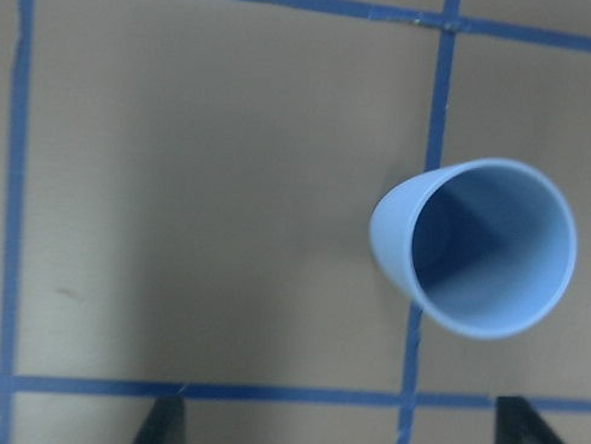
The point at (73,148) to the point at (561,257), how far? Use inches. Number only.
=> 10.4
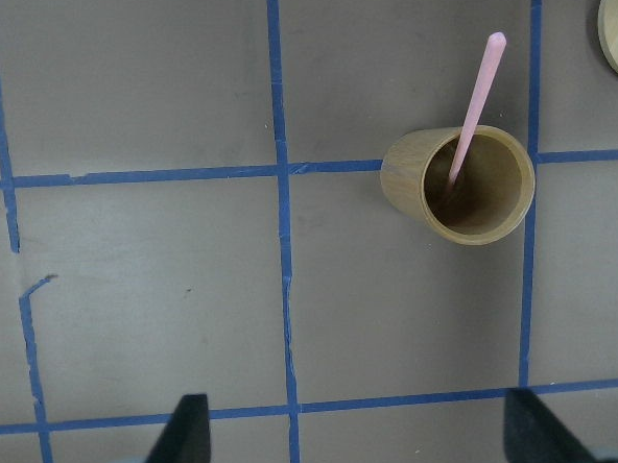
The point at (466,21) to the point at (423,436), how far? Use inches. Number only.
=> 16.2
